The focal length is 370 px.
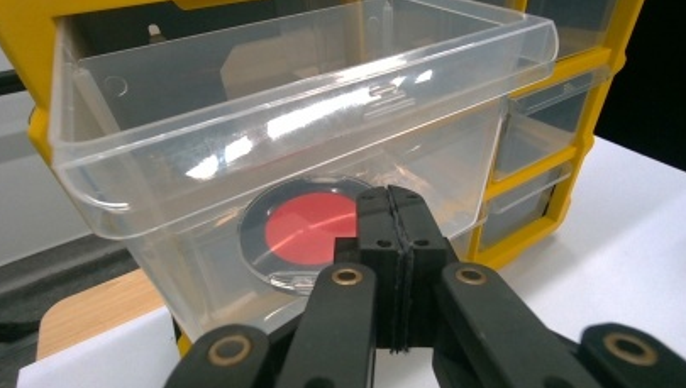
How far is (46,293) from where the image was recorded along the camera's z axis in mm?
1230

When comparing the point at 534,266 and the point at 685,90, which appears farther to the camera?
the point at 685,90

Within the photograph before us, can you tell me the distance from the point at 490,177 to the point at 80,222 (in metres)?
1.44

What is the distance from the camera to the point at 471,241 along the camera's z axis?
0.36 metres

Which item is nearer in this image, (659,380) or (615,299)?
(659,380)

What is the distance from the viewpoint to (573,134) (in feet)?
1.15

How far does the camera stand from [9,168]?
1.11m

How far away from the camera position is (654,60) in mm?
857

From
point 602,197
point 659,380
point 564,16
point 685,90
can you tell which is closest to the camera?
point 659,380

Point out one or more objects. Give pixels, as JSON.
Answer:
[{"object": "pulled-out clear drawer", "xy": [268, 138]}]

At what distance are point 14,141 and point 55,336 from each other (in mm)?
991

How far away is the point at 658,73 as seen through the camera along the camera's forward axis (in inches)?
33.84

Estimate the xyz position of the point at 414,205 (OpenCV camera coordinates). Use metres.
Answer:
(0.021, 0.003, 0.107)

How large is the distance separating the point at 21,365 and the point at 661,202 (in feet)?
5.00

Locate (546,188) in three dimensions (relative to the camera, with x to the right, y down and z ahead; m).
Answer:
(0.200, -0.005, 0.357)

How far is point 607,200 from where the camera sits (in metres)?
0.47

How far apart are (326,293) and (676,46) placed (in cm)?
111.6

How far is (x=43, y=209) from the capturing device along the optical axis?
121.1 cm
